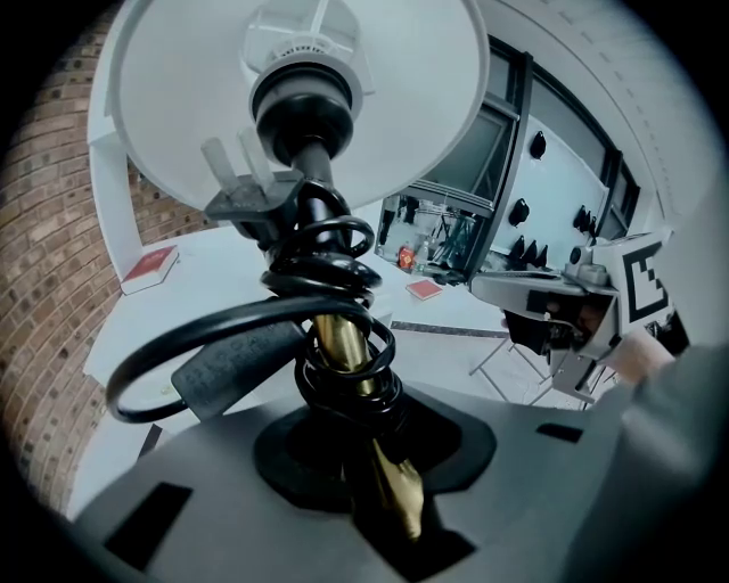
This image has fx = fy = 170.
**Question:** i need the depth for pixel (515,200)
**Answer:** That's 105.9 cm.

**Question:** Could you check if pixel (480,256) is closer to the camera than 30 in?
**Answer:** No

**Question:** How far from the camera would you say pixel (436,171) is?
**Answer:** Around 119.7 cm.

